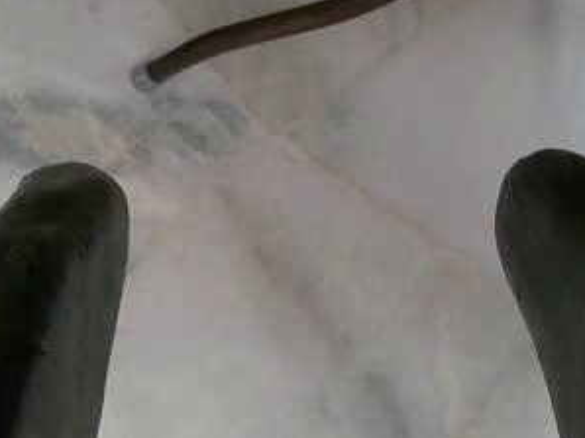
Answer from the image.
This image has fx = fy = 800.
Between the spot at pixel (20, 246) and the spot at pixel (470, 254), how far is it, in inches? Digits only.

24.9

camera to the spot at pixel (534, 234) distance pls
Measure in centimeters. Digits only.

9.7

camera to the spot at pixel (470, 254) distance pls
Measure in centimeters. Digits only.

68.3

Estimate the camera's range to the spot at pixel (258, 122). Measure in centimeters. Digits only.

71.1

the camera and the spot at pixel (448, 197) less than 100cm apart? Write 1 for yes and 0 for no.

1

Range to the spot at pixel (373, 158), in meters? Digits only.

0.701

